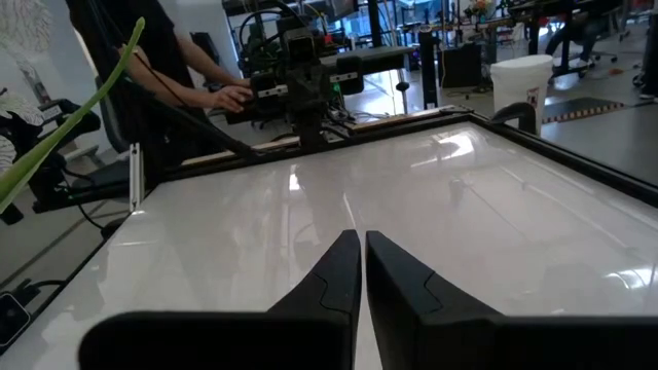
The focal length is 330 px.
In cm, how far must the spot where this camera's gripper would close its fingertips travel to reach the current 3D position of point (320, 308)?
5.2

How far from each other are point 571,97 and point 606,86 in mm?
469

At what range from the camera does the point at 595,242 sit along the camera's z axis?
33.8cm

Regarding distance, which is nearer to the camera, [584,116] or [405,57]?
[405,57]

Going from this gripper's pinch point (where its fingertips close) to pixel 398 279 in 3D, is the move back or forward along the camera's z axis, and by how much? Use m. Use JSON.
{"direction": "back", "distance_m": 0.038}

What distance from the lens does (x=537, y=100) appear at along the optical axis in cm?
270.3

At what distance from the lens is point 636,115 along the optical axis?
2727 millimetres

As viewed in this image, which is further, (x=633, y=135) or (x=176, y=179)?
(x=633, y=135)

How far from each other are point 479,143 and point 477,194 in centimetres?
20.2

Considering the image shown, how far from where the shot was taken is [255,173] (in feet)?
2.30

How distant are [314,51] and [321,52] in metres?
0.02

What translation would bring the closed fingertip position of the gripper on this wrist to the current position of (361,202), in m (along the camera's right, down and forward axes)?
(0.033, 0.005, 0.392)

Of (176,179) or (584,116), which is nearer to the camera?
(176,179)

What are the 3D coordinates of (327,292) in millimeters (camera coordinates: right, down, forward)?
(-1, 21, 65)

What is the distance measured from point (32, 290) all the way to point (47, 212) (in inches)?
17.48

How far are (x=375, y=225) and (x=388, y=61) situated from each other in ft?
2.99

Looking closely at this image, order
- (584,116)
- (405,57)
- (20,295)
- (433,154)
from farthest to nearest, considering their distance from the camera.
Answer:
(584,116)
(405,57)
(433,154)
(20,295)

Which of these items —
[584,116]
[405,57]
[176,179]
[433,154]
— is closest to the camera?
[433,154]

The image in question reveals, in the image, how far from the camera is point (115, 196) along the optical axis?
0.76 metres

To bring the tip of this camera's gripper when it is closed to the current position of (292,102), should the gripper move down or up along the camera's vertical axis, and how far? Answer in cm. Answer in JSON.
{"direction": "up", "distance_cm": 15.9}

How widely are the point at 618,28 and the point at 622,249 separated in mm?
5440

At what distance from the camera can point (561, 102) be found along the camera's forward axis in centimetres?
330.0

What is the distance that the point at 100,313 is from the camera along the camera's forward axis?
14.79 inches

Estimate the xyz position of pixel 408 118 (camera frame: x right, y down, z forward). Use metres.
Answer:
(0.187, -0.167, 0.819)

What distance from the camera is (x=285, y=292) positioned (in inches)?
13.93

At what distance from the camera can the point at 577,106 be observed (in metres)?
3.13

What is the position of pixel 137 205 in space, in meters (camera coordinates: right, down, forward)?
(-0.385, 0.036, 0.655)
